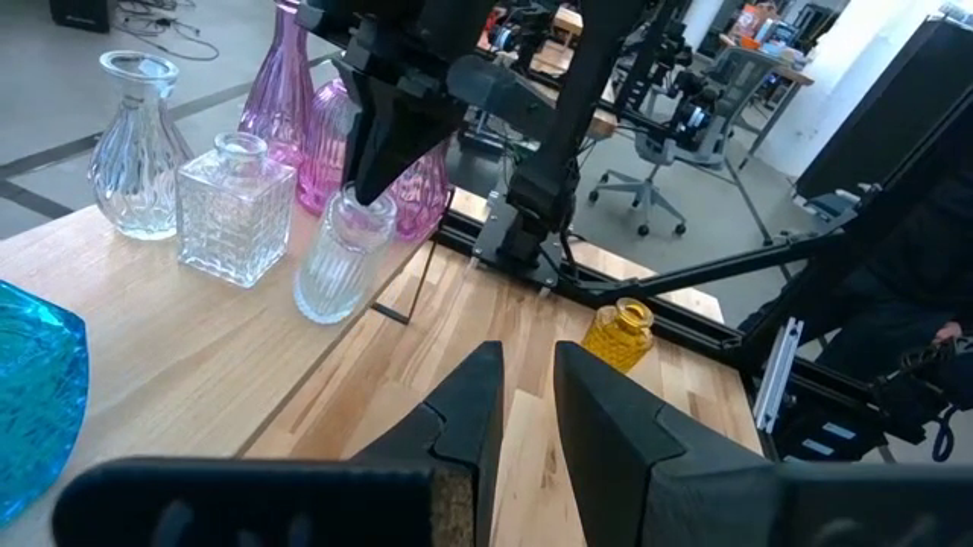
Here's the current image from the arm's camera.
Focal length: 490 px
### Left or right of the gripper: the ribbed pink vase @ (x=278, y=101)?
A: right B: left
B: left

### What is the fingertip distance to the teal vase @ (x=41, y=331)?
A: 27.1 cm B: 16.3 cm
B: 16.3 cm

### tcp to the ribbed pink vase @ (x=278, y=101) along the approach axis, how far
A: 32.0 cm B: 21.0 cm
A: 32.0 cm

### Check the wrist cam and decide if the hand goes up or down to aim at the ribbed pink vase @ (x=278, y=101).
A: down B: up
B: up

